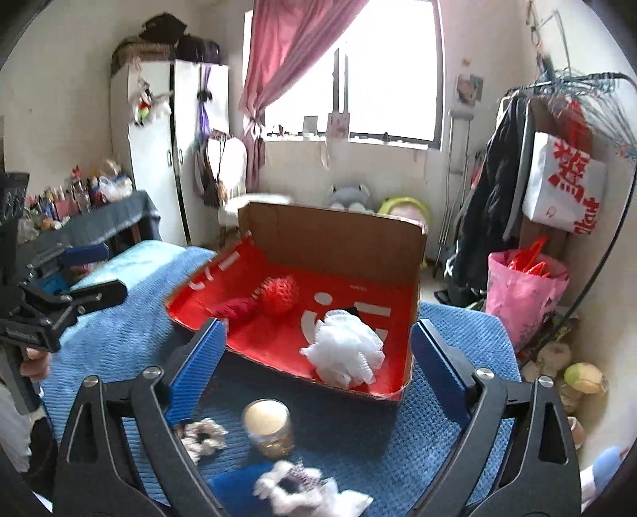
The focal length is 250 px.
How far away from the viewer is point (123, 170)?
1308 millimetres

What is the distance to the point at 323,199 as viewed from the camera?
2.04m

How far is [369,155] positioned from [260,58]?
1.34m

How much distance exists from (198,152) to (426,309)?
191.9 cm

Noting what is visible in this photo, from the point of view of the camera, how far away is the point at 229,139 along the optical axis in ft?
6.10

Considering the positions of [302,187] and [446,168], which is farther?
[302,187]

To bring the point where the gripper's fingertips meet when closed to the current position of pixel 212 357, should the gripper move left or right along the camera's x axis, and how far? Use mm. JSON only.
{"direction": "left", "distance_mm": 47}

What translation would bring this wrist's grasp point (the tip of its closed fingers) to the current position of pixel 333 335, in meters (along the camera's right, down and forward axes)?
(0.018, 0.057, 0.146)

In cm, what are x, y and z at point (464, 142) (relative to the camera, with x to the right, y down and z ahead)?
(102.9, -78.4, 136.3)

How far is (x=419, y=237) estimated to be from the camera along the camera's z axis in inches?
15.14

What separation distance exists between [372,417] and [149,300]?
44.5cm

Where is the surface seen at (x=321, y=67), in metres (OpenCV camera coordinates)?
(0.040, -1.569, 1.631)

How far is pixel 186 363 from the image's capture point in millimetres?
74

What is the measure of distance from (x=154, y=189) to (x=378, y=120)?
70.82 inches

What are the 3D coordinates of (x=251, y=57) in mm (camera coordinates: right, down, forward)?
(-588, -1773, 1633)

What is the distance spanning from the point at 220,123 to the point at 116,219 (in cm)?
130.5

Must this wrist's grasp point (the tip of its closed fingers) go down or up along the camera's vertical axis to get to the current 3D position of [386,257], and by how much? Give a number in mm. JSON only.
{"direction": "up", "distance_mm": 31}

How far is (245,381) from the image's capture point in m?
0.28

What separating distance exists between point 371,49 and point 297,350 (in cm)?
212.4

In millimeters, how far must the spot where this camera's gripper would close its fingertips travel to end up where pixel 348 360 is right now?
155

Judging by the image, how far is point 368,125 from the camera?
1733mm

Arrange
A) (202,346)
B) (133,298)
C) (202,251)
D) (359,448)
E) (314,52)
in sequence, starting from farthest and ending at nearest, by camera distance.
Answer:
(314,52), (202,251), (133,298), (359,448), (202,346)

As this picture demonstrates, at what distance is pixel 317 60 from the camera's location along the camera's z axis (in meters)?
1.50

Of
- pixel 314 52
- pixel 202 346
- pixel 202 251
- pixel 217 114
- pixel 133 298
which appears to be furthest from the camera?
pixel 217 114

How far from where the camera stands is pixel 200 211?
6.378ft

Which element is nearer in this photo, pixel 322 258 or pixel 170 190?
pixel 322 258

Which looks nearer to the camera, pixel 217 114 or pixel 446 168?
pixel 446 168
